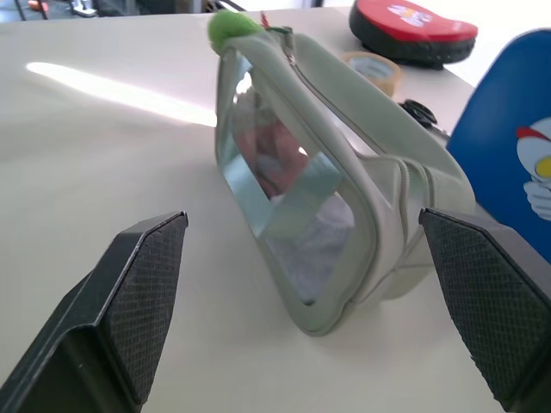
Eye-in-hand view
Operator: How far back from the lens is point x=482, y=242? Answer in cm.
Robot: 7.3 cm, roughly.
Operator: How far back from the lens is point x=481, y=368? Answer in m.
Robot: 0.072 m, roughly.
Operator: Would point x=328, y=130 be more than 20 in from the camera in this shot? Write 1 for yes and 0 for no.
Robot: 0
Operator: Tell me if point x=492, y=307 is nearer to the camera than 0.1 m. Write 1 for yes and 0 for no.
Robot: 1
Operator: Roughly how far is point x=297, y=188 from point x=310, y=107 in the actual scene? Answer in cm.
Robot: ~5.1 cm
